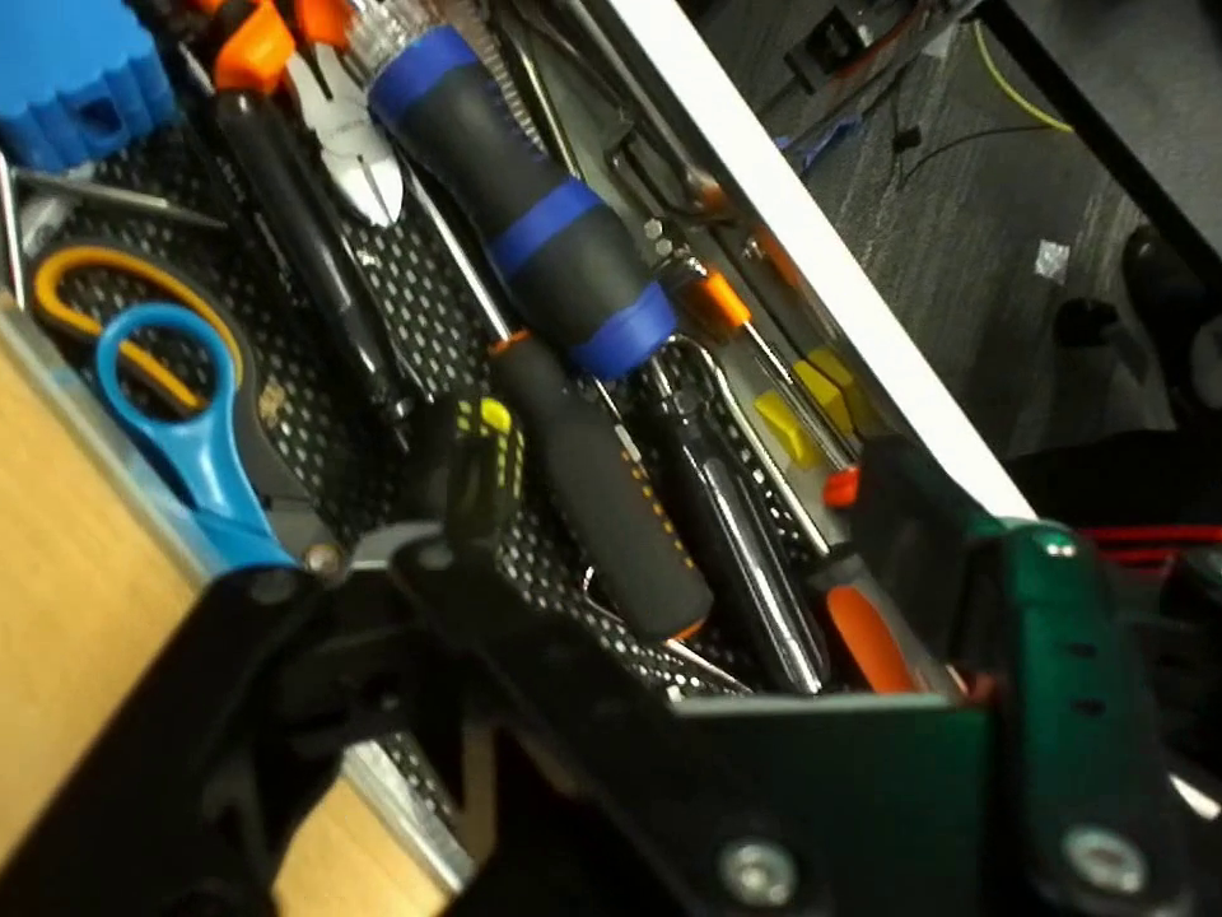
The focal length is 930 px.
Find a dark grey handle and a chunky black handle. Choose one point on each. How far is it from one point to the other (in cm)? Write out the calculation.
Dark grey handle: pixel (612, 503), depth ~ 36.4 cm
Chunky black handle: pixel (531, 205), depth ~ 34.2 cm
Offset in the image plane ~ 11.5 cm
Depth offset = 36.4 - 34.2 = 2.2 cm
Distance = sqrt(offset in the image plane**2 + depth offset**2) = sqrt(11.5**2 + 2.2**2) = 11.7 cm
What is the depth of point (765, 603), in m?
0.37
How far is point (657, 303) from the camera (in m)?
0.35
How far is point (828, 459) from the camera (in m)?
0.38
